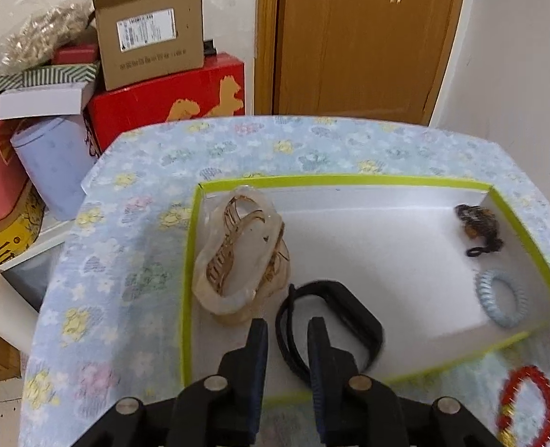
point column 279, row 73 depth (from camera) - 33.5 inches.
point column 503, row 295 depth (from camera) - 7.0 inches.
point column 361, row 404 depth (from camera) - 2.6 inches.
point column 258, row 386 depth (from camera) - 3.0 inches.
